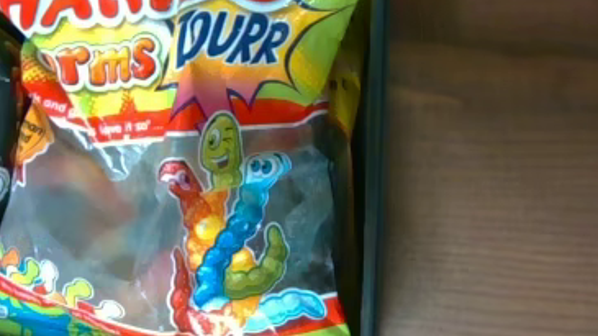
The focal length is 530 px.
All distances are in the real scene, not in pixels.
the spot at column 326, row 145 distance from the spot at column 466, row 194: 0.08 metres
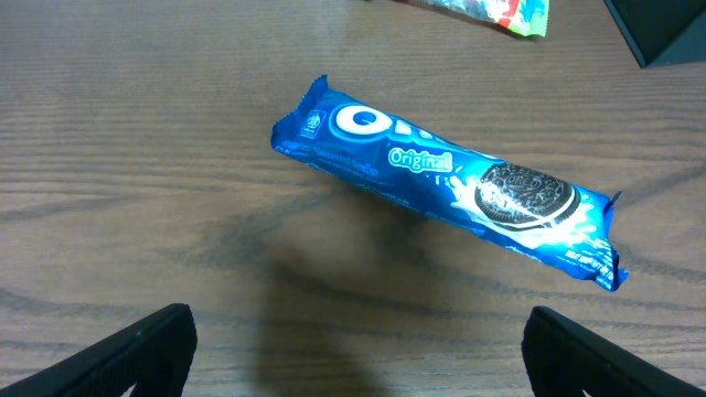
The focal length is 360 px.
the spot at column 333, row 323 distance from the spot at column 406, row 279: 0.05 metres
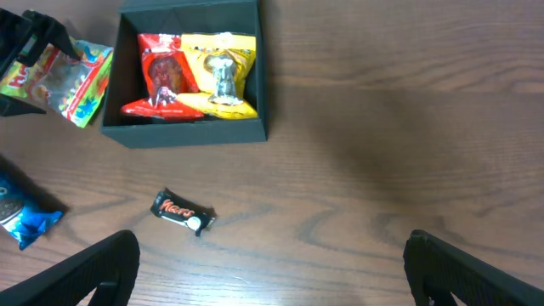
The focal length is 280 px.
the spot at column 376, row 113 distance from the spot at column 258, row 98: 0.18 metres
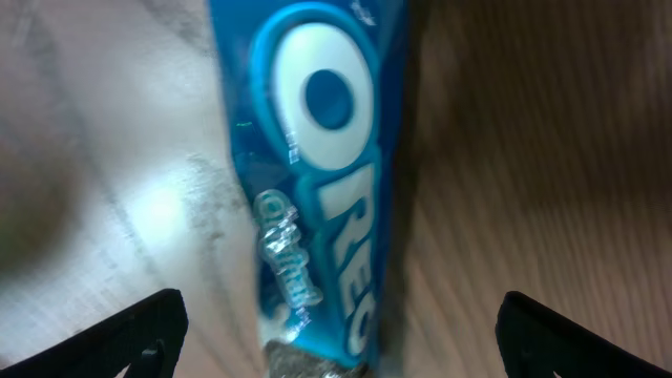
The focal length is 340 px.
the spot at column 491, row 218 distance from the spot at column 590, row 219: 0.04 metres
